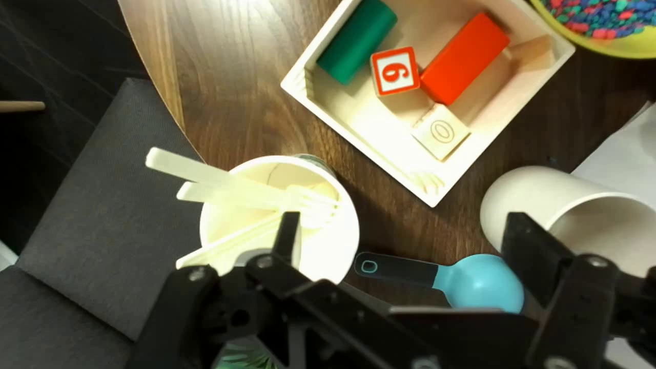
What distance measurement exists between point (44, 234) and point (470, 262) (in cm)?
115.4

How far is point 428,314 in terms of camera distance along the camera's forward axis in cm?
9.6

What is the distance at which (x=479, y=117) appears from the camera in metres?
0.29

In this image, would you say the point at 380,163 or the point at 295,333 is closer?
the point at 295,333

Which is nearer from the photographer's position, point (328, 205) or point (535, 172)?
point (328, 205)

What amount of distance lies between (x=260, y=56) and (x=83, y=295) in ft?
3.51

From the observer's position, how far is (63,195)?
3.320 ft

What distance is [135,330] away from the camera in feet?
3.49

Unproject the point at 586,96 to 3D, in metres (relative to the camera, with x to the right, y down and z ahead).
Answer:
(0.200, -0.070, 0.295)

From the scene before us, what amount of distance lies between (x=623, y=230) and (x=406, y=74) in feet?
0.58

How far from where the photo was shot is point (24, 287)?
1.04m

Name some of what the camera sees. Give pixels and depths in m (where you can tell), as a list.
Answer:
- blue scoop (482, 282): 0.304 m
- wooden box (354, 128)

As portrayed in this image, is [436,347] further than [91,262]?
No

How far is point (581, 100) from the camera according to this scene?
0.29 m

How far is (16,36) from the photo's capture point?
4.019ft

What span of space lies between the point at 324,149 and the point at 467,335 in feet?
0.77

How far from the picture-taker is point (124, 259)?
1.01 meters

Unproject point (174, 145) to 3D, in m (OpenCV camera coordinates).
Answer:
(-0.402, -0.103, 0.968)
